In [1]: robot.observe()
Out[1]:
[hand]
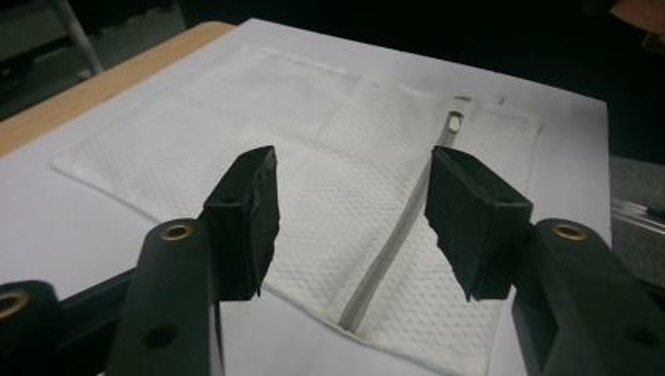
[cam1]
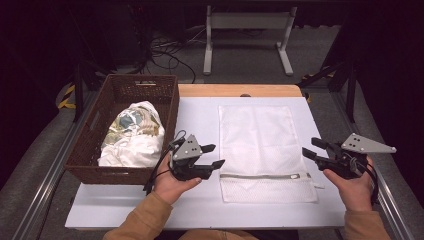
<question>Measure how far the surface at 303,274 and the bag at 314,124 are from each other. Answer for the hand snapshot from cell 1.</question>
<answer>17.1 centimetres.</answer>
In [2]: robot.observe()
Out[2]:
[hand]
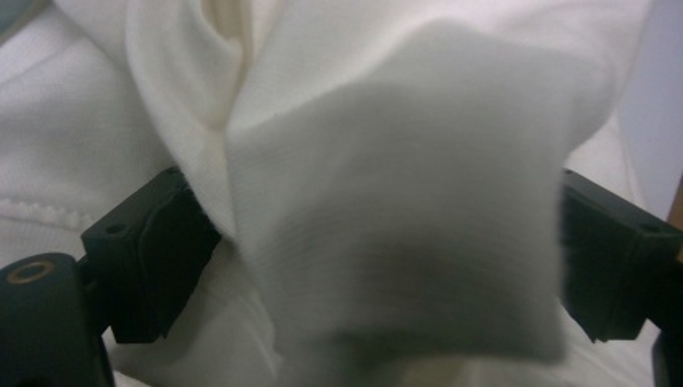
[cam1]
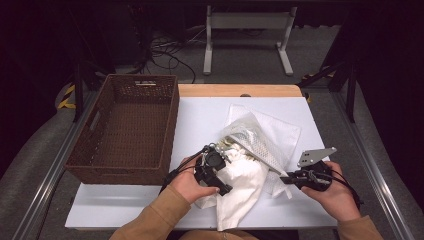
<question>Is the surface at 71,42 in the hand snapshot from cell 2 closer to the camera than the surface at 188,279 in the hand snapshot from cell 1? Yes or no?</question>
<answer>No.</answer>
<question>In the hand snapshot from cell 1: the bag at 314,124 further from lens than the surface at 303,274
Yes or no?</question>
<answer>Yes.</answer>
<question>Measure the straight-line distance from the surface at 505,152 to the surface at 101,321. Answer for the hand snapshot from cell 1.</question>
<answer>33.6 centimetres.</answer>
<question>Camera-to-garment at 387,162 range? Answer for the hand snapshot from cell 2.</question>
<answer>7.5 centimetres.</answer>
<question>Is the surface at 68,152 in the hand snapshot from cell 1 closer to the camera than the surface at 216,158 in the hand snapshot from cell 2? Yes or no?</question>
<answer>No.</answer>
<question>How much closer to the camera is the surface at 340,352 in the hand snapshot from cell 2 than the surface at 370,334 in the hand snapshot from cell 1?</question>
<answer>12.6 centimetres.</answer>
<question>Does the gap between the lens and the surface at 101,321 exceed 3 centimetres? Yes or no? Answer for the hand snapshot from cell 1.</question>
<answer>Yes.</answer>
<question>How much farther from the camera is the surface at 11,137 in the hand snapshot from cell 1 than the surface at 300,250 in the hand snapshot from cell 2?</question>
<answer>29.1 centimetres.</answer>
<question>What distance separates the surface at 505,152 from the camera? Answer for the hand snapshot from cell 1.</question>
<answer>32.1 centimetres.</answer>
